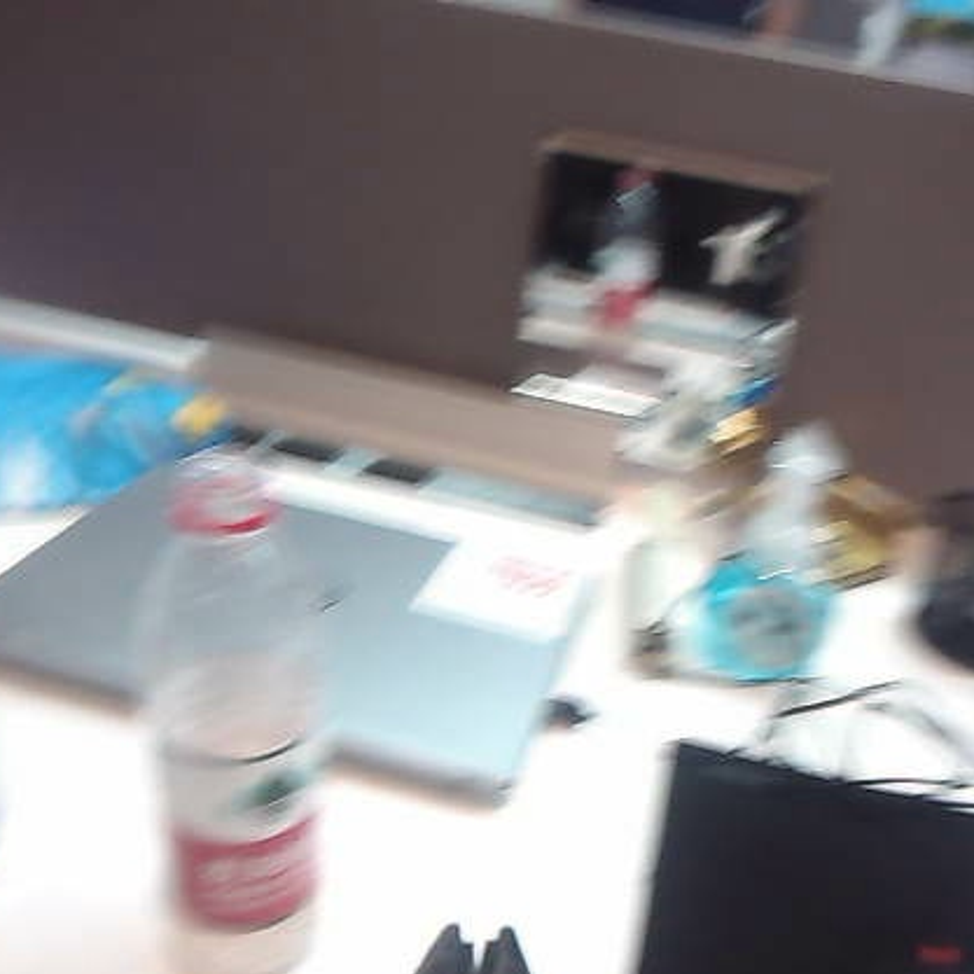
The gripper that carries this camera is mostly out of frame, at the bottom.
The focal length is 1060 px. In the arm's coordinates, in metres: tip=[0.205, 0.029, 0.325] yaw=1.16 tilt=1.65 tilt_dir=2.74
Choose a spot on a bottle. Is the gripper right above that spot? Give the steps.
Bottle: at (237, 722)
Going straight down, the gripper lands: below the picture
Offset right in the picture: about -0.090 m
Offset up in the picture: about 0.230 m
Picture right, in the arm's axes = (cos(yaw), sin(yaw)) = (cos(1.16), sin(1.16)) = (0.399, 0.917)
Picture up, in the arm's axes = (-sin(yaw), cos(yaw)) = (-0.917, 0.399)
Move = offset right * picture right + offset up * picture up = -0.090 * (0.399, 0.917) + 0.230 * (-0.917, 0.399) = (-0.247, 0.009) m
Target = tip + move = (0.205, 0.029) + (-0.247, 0.009) = (-0.042, 0.038) m
Distance to move = sqrt((-0.247)^2 + 0.009^2) = 0.247 m
Lined up (within 0.02 m)? 0.247 >= 0.02, so no
